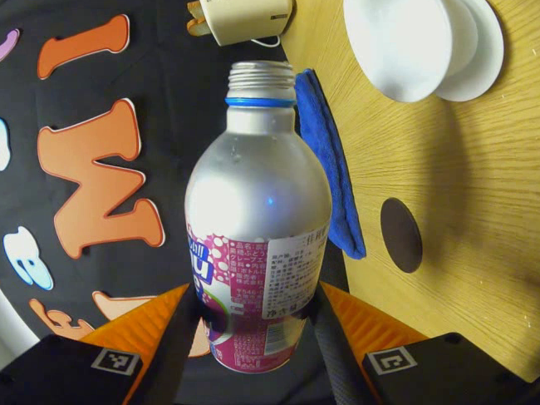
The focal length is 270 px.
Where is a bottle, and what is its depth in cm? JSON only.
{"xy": [259, 195], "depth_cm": 8.7}
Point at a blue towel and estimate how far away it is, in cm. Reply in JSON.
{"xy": [318, 132], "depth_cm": 40.7}
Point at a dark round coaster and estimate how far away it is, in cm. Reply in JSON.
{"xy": [395, 219], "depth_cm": 26.0}
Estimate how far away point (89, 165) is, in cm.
55.1
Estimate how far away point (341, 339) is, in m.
0.081
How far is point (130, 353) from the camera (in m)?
0.065
